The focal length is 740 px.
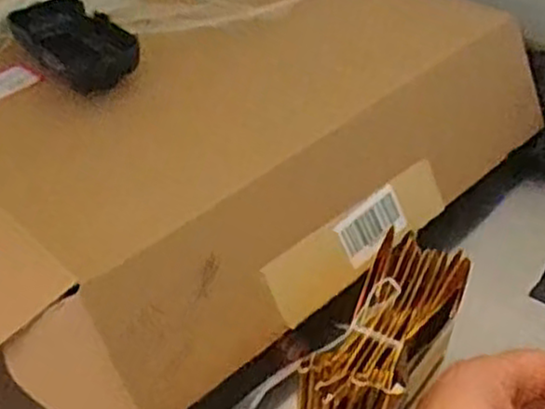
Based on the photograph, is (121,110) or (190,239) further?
(121,110)

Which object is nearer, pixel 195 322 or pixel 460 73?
pixel 195 322

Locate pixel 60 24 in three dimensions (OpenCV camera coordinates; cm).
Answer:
(-14.5, -12.3, 49.5)

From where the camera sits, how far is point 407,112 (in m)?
0.449

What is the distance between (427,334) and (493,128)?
0.169 m

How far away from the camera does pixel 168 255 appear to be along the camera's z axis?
0.359 metres

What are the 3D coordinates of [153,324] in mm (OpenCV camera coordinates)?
(-58, 59, 356)

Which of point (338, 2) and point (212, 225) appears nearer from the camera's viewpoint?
point (212, 225)

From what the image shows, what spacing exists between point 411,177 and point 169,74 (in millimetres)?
162

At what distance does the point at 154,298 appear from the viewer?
35.6 cm

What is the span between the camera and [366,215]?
1.421 feet

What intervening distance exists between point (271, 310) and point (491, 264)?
0.166 metres

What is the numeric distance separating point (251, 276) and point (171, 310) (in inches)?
1.92

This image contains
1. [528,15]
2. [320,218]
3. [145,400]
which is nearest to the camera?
[145,400]

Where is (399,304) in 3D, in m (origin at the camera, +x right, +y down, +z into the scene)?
(0.064, 0.051, 0.384)

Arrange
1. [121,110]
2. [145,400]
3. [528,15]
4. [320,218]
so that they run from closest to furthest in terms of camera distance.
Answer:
[145,400] < [320,218] < [121,110] < [528,15]

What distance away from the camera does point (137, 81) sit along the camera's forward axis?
460mm

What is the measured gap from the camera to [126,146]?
0.451 metres

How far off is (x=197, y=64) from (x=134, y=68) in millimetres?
40

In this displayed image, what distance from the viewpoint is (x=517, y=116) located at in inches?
19.92

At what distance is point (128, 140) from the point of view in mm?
452

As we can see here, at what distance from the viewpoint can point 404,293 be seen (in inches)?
15.15

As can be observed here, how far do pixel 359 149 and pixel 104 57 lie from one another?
6.82 inches
